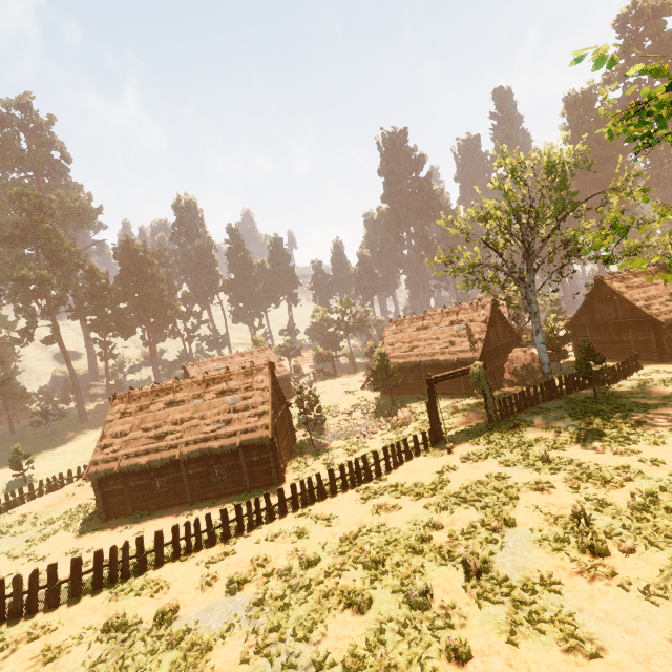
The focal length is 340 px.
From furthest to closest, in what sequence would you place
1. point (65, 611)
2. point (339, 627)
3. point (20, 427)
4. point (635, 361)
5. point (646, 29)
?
point (646, 29), point (20, 427), point (635, 361), point (65, 611), point (339, 627)

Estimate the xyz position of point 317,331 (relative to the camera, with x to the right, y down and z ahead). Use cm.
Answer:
(-413, -106, 7556)

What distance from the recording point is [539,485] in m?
12.0

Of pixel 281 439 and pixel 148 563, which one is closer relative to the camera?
pixel 148 563

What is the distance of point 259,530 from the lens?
14023 mm

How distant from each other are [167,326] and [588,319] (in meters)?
68.3

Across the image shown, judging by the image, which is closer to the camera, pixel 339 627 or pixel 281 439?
pixel 339 627

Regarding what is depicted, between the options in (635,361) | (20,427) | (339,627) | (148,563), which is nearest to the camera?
(339,627)

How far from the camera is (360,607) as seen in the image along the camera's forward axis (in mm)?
8414

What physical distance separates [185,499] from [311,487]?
12.0 m

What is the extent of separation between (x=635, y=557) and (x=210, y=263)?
267 feet

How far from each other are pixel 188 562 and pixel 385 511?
7.63 metres

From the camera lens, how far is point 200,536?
1345cm

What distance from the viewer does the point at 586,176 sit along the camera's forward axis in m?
67.2

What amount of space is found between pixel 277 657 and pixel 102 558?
7.82 meters

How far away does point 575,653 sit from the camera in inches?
245

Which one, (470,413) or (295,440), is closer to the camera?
(470,413)

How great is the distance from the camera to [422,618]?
7.80 m

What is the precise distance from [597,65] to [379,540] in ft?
40.6

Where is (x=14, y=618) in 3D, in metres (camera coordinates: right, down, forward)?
(-10.01, 8.80, 10.45)

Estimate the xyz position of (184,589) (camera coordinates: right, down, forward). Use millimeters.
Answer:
(-4985, 8331, 11039)

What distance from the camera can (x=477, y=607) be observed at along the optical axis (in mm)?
7754

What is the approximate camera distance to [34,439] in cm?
4609
